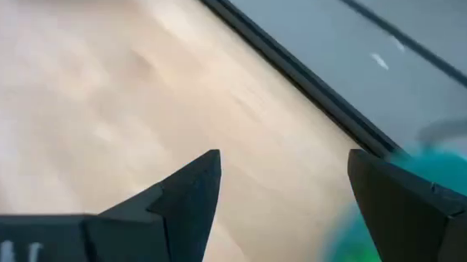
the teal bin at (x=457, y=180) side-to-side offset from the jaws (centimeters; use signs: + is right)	14.0
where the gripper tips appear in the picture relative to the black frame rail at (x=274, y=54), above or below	below
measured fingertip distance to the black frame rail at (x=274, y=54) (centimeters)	22.5
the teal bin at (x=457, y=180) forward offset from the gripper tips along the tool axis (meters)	0.076
